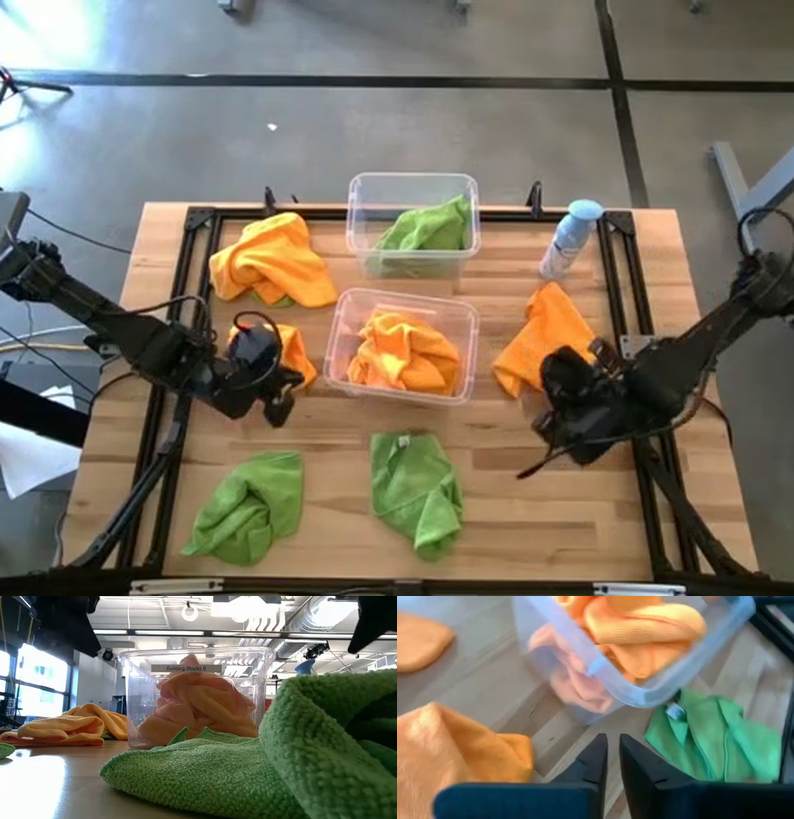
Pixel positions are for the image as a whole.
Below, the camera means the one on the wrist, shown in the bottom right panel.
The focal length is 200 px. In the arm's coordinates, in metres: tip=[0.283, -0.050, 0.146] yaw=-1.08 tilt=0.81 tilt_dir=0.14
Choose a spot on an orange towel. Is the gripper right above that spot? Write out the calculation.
Orange towel: at (453, 753)
Where the gripper would land: (562, 771)
Offset right in the image ≈ -0.106 m
Offset up in the image ≈ 0.007 m
Image right, in the arm's axes = (cos(yaw), sin(yaw)) = (cos(-1.08), sin(-1.08)) = (0.471, -0.882)
Image up, in the arm's axes = (-sin(yaw), cos(yaw)) = (0.882, 0.471)
Move = offset right × image right + offset up × image up = -0.106 × (0.471, -0.882) + 0.007 × (0.882, 0.471) = (-0.044, 0.097) m
New position = tip + move = (0.283, -0.050) + (-0.044, 0.097) = (0.239, 0.047) m
Length of the move = √((-0.044)² + 0.097²) = 0.107 m
Lined up (within 0.02 m)? 0.107 ≥ 0.02, so no
